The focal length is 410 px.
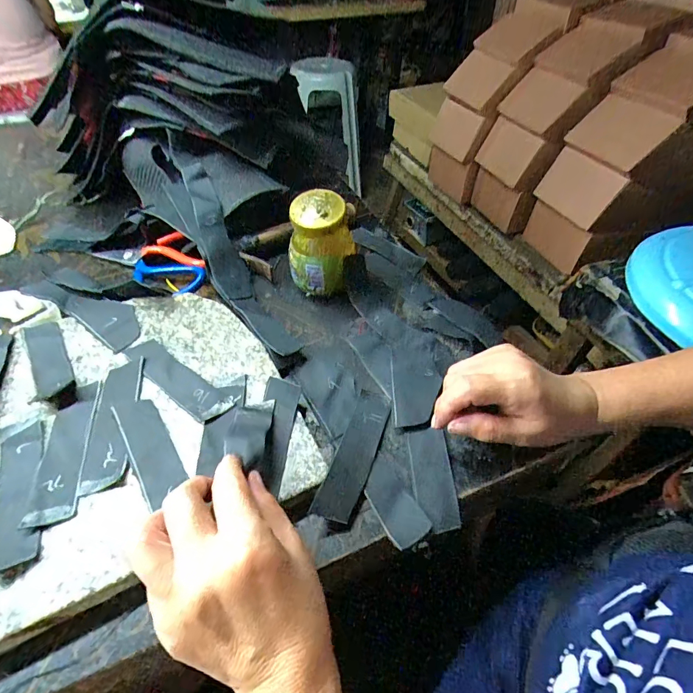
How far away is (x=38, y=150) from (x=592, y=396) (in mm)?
983

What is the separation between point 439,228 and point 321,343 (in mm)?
1019

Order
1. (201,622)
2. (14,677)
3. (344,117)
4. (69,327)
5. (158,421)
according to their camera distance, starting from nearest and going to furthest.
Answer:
(201,622) → (14,677) → (158,421) → (69,327) → (344,117)

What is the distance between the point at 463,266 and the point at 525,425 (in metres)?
1.000

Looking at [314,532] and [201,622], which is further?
[314,532]

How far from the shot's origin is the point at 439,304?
1.444ft

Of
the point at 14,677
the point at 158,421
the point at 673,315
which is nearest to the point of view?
the point at 14,677

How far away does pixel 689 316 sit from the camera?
52.9 centimetres

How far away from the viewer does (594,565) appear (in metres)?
0.334

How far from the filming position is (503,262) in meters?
1.022

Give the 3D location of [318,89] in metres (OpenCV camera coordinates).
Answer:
(-0.122, -1.127, 1.786)

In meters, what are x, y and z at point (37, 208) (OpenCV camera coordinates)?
(-0.443, -0.198, 0.583)

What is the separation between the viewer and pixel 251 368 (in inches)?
14.29

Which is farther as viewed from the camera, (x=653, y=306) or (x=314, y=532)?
(x=653, y=306)

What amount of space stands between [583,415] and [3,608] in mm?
396

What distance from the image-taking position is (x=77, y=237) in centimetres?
54.0

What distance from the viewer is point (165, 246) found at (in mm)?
486

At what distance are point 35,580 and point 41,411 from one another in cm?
13.3

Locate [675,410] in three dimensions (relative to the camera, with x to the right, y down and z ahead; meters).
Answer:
(0.248, 0.048, 0.306)

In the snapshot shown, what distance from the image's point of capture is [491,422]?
0.954 feet

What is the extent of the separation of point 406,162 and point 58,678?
139.5 cm

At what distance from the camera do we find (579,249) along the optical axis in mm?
827

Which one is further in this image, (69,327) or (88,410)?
(69,327)
